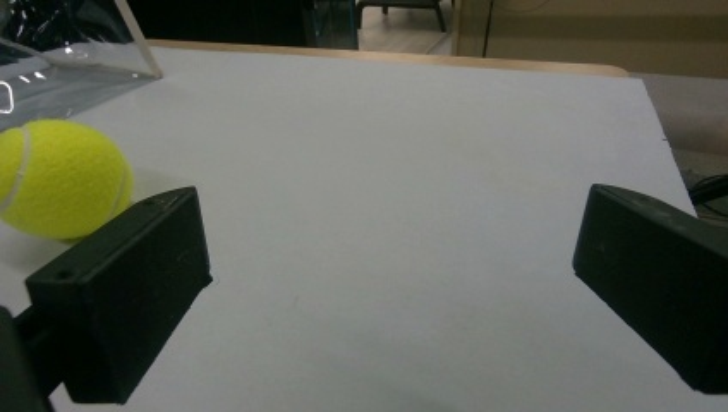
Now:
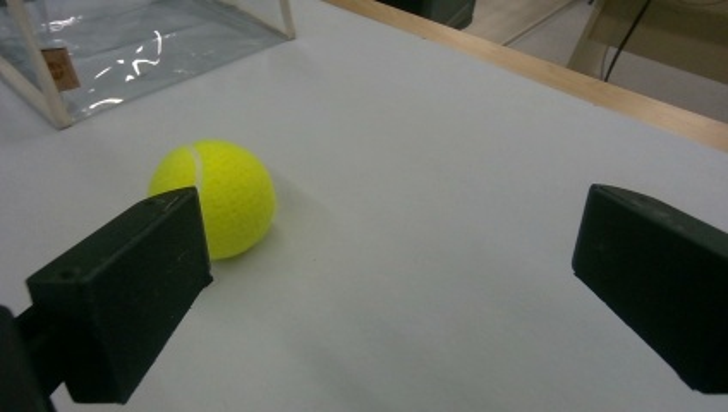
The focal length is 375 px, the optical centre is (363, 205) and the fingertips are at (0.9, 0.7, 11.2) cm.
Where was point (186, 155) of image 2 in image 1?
[12, 136]
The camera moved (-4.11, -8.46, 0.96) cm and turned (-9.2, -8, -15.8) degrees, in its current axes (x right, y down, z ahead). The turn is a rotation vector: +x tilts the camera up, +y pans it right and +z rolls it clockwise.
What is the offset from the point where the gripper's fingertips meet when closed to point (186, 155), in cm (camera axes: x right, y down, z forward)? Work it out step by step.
Same point in image 1: (12, 136)
Lens distortion: small
With the camera's turn undone = (12, 136) rotated by (9.2, 8, 15.8) degrees = (119, 0)
Shift in y = 0 - 155 = -155 px
Pixels from centre = 0 - 205 = -205 px
Depth = (focal length * move down - pixels from centre * move ahead) / shift = (375 * (-8.46) - (-205) * 0.96) / (-155) = (-3172.5 - (-196.8)) / (-155) = -2975.7 / (-155) = 19.2 cm
Right of the camera = (x - centre x) * depth / focal length = (186 - 363) * 19.2 / 375 = -9.1 cm
Down from the camera = (y - centre y) * depth / focal length = (155 - 205) * 19.2 / 375 = -2.6 cm
From the fingertips = (right, down, depth) - fingertips = (-9.1, -2.6, 19.2) - (0.9, 0.7, 11.2) = (-10.0, -3.3, 8.0) cm
Would the fingertips close on that exact spot? no
